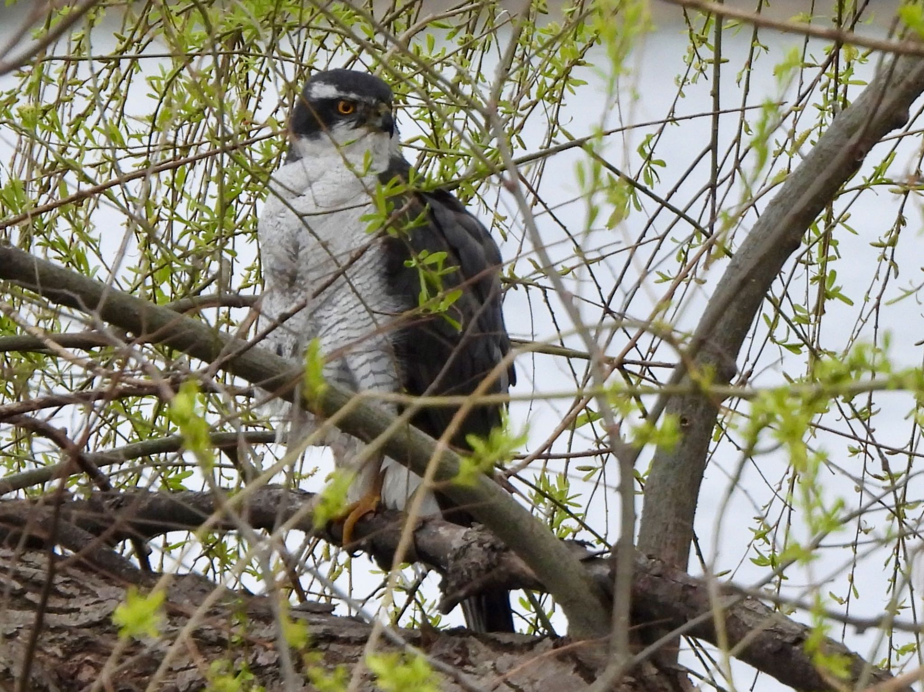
Question: Find the true width of the perched hawk. Round it.
Answer: 0.2 m

